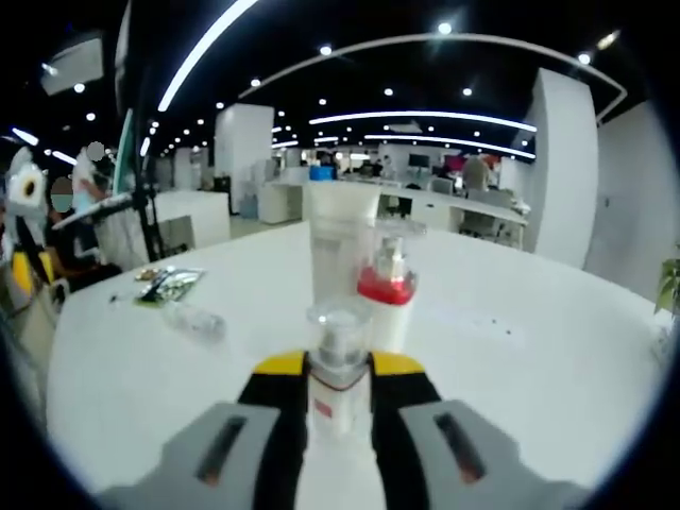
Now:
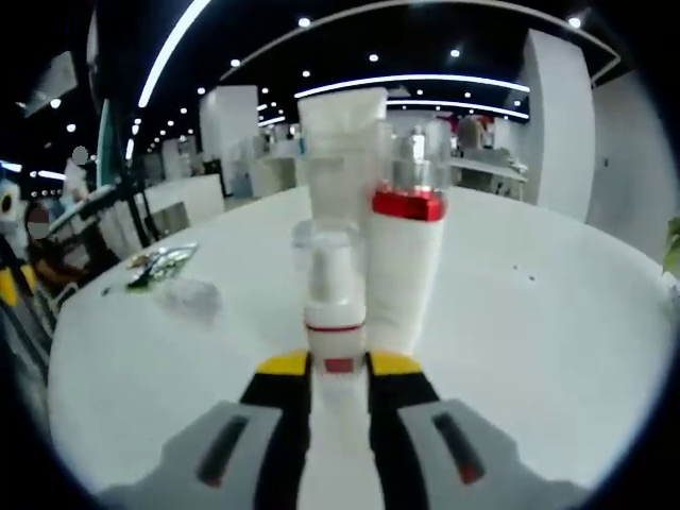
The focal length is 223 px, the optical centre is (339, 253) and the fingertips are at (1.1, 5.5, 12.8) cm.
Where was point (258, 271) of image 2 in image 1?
[261, 306]
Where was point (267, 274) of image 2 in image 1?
[269, 310]
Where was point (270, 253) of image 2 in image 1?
[272, 290]
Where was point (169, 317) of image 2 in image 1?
[176, 336]
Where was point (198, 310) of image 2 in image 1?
[205, 335]
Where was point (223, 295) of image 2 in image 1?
[229, 324]
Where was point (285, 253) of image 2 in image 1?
[288, 288]
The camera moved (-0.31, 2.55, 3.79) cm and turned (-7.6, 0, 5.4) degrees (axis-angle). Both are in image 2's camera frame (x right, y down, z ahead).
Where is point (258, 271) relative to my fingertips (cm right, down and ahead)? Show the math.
In image 1: (261, 306)
Lens distortion: too large to triangulate
Estimated depth ≈ 29.7 cm
Right of the camera ≈ -11.4 cm
Down from the camera ≈ 2.5 cm
From the fingertips = (right, down, depth) - fingertips = (-11.4, 2.5, 29.7) - (1.1, 5.5, 12.8) = (-12.5, -3.0, 16.9) cm
Is that point where the fingertips would close? no
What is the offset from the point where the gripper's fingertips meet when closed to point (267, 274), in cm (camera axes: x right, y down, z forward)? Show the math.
In image 1: (269, 310)
Lens distortion: too large to triangulate
Estimated depth ≈ 29.0 cm
Right of the camera ≈ -9.8 cm
Down from the camera ≈ 2.9 cm
From the fingertips = (right, down, depth) - fingertips = (-9.8, 2.9, 29.0) - (1.1, 5.5, 12.8) = (-10.9, -2.6, 16.2) cm
Is that point where the fingertips would close? no
